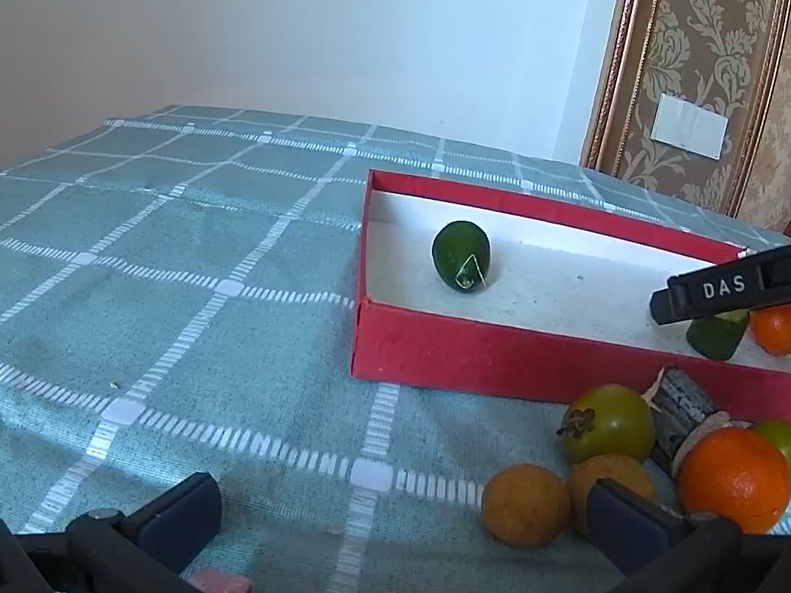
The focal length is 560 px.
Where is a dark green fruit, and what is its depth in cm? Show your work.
Pixel: (459, 247)
Edge pixels: (433, 256), (489, 256)
Span in the image = 489 - 433 = 56 px
Actual span ≈ 3.0 cm
Distance = focal length · actual span / span in the image = 560 · 3.0 / 56 = 30.0 cm
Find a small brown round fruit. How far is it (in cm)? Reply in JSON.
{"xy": [525, 499], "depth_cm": 15.1}
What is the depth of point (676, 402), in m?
0.188
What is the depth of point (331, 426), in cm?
19.0
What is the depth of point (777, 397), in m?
0.224
